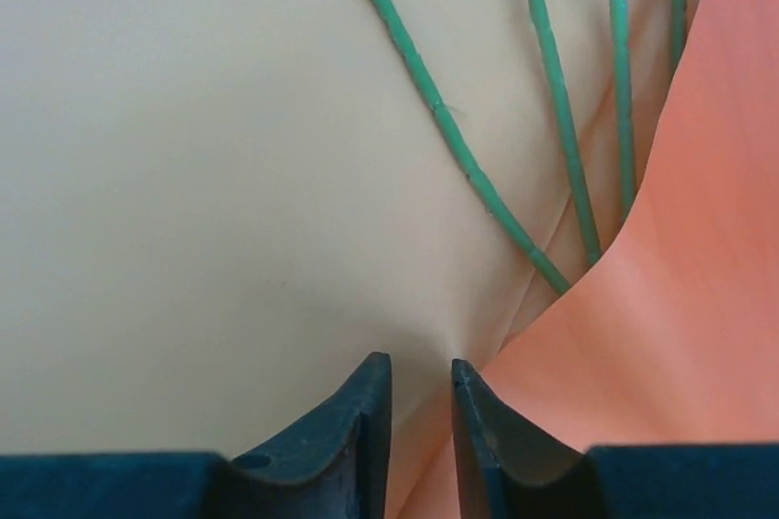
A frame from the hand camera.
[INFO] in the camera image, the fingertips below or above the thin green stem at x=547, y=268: Below.
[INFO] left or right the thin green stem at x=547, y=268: Right.
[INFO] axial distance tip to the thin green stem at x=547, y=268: 3 centimeters.
